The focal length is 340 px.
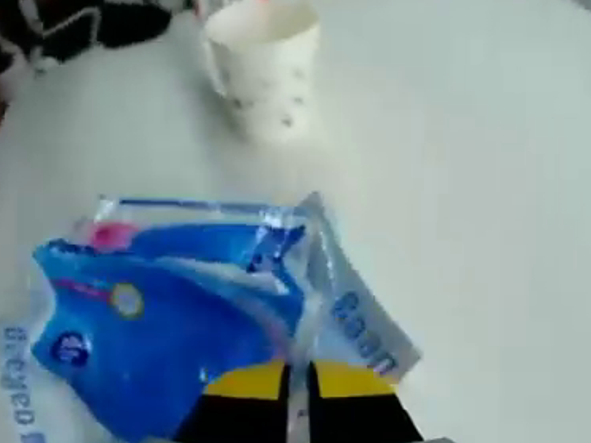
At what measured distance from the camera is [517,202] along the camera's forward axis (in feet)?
0.595

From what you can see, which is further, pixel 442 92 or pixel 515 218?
pixel 442 92

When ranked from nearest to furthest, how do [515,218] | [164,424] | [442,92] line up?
[164,424]
[515,218]
[442,92]

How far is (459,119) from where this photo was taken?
0.226 metres

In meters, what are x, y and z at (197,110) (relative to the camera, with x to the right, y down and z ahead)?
(-0.077, -0.088, 0.250)

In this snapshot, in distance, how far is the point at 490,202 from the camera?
18.3 cm

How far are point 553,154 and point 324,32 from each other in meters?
0.249

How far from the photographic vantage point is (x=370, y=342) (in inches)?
4.85

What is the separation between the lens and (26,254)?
7.28 inches

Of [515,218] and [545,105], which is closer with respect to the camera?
[515,218]

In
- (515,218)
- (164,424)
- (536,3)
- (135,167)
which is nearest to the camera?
(164,424)

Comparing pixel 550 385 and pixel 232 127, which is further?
pixel 232 127

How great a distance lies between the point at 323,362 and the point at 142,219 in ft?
0.471

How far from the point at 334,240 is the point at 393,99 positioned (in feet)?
0.494

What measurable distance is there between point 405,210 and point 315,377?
117mm

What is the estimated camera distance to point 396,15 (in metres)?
0.339

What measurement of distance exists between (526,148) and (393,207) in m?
0.128

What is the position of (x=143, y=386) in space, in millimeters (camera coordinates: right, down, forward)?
(-65, 72, 123)

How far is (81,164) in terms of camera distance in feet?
0.754

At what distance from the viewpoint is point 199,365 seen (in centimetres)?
13.0

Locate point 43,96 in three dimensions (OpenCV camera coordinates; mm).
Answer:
(-313, -155, 315)

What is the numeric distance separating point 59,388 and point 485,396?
20.8cm

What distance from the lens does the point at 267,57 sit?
0.158 metres
